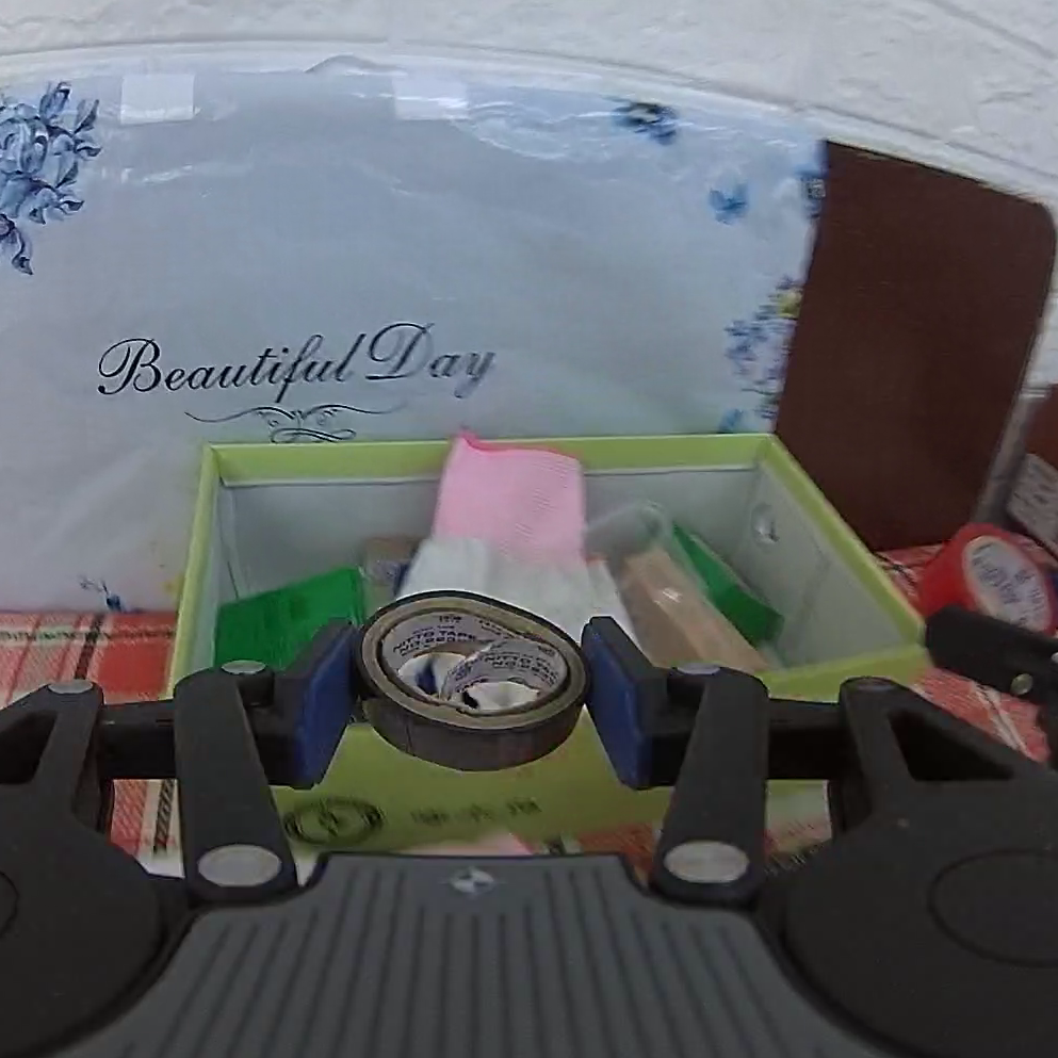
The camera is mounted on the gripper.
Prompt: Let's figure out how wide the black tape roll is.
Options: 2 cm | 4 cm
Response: 4 cm

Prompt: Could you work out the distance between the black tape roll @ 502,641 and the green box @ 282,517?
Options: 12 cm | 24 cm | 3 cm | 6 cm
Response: 24 cm

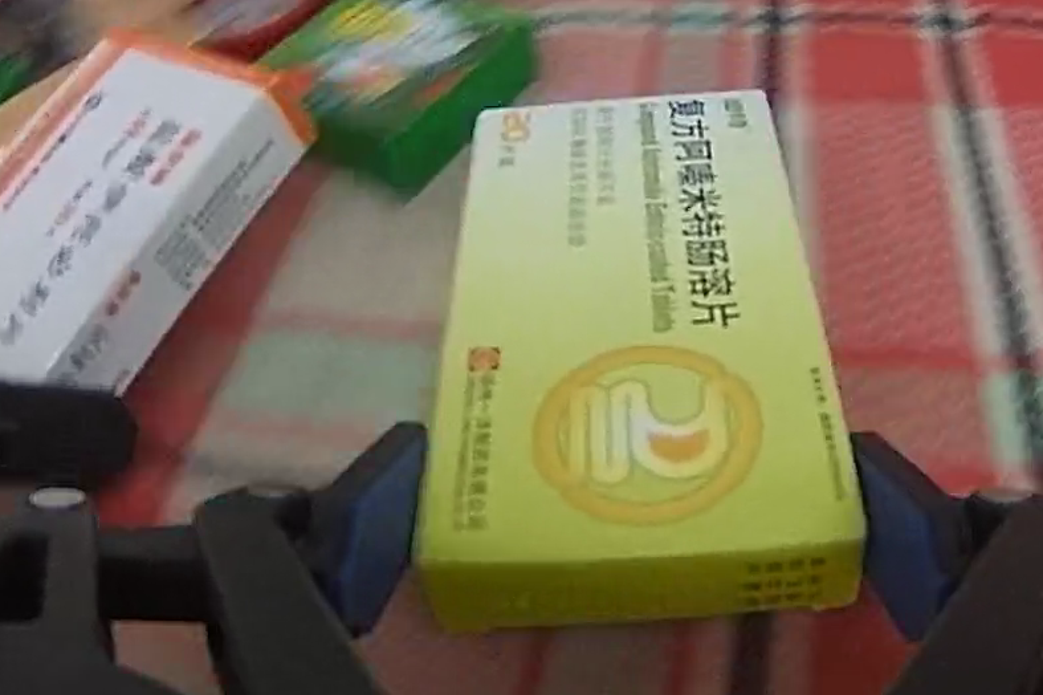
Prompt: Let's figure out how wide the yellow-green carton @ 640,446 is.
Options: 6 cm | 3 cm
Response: 6 cm

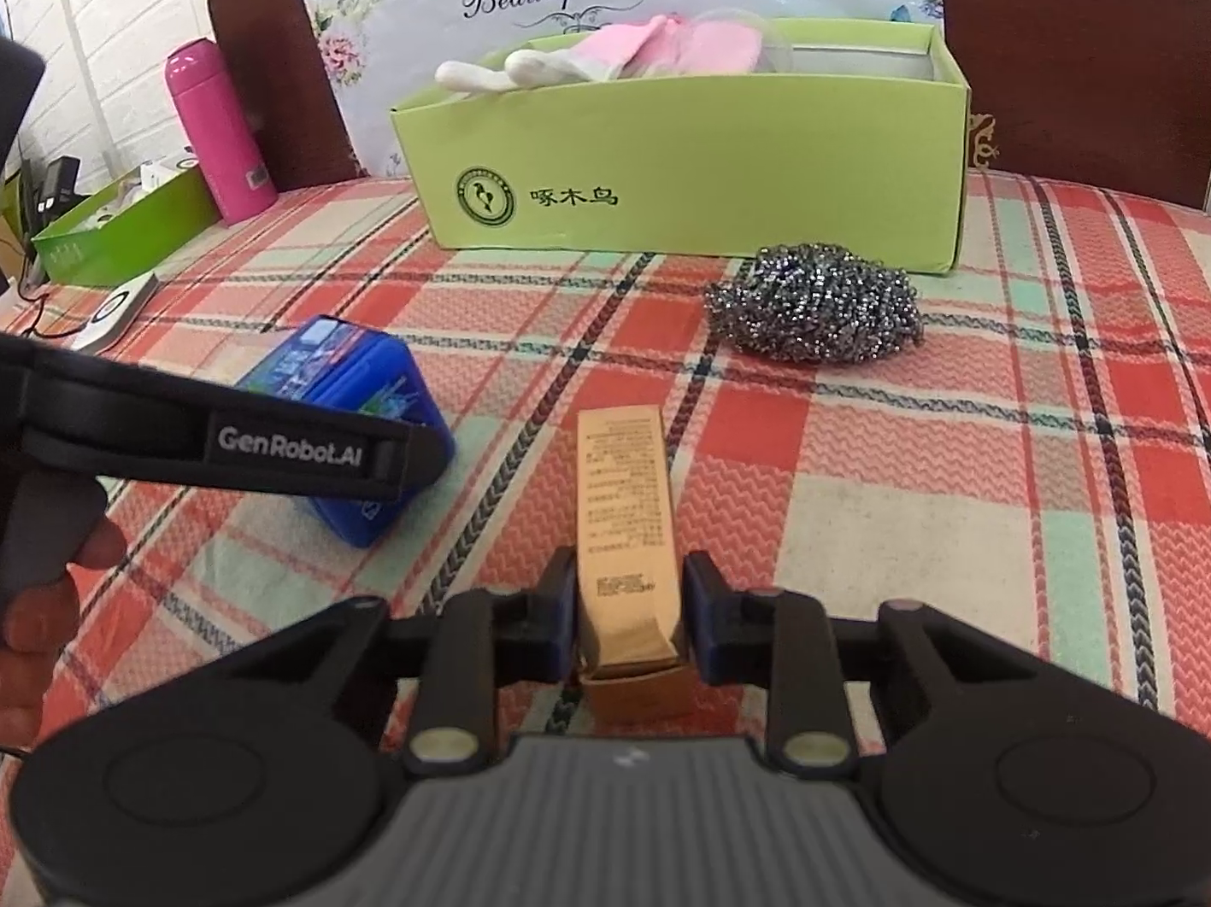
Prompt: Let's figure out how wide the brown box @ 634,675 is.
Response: 2 cm

